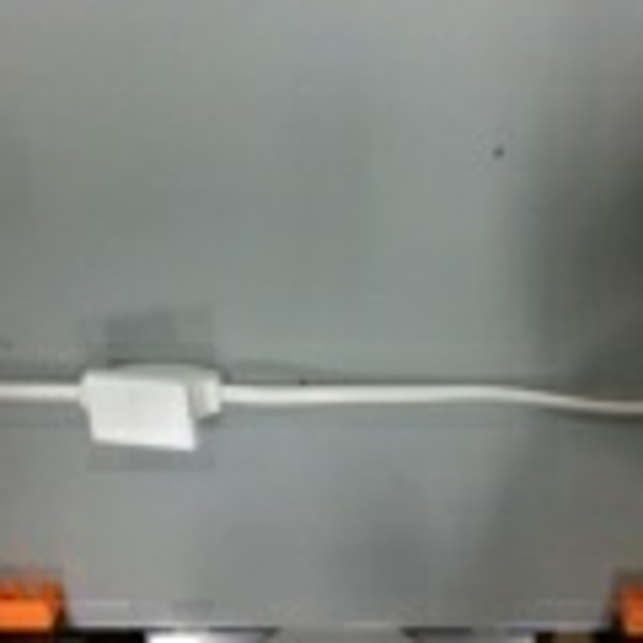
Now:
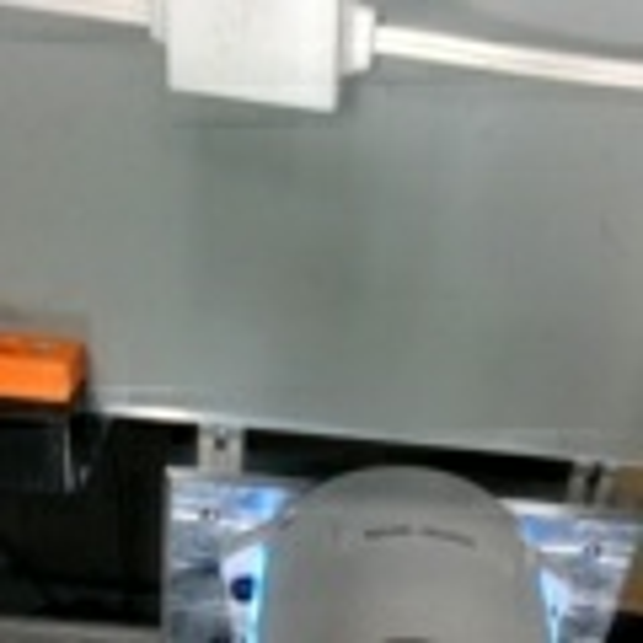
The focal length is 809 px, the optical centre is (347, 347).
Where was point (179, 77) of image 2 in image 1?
[98, 433]
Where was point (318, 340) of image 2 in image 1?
[220, 563]
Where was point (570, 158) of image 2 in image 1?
[363, 436]
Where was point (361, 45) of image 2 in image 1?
[211, 400]
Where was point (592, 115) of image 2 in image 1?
[370, 411]
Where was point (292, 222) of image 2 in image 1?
[190, 491]
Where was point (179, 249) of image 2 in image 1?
[117, 516]
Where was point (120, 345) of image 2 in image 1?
[84, 581]
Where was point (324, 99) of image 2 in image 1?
[187, 440]
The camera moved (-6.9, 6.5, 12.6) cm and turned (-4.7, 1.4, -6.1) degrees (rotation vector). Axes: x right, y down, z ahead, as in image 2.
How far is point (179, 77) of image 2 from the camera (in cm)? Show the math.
Match in image 1: (98, 433)
Lens distortion: small
Without the rotation = (98, 433) rotated by (4.7, -1.4, 6.1) degrees = (73, 339)
Parallax in y = 339 - 77 = 262 px
Pixels from centre = 339 - 347 = -8 px
Depth = (focal length * move down - pixels from centre * move ahead) / parallax = (809 * 6.5 - (-8) * 12.6) / 262 = (5258.5 - (-100.8)) / 262 = 5359.3 / 262 = 20.5 cm
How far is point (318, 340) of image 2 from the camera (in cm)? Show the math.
Match in image 1: (220, 563)
Lens distortion: small
Without the rotation = (220, 563) rotated by (4.7, -1.4, 6.1) degrees = (184, 479)
Parallax in y = 479 - 340 = 139 px
Pixels from centre = 479 - 347 = 132 px
Depth = (focal length * move down - pixels from centre * move ahead) / parallax = (809 * 6.5 - 132 * 12.6) / 139 = (5258.5 - 1663.2) / 139 = 3595.3 / 139 = 25.9 cm
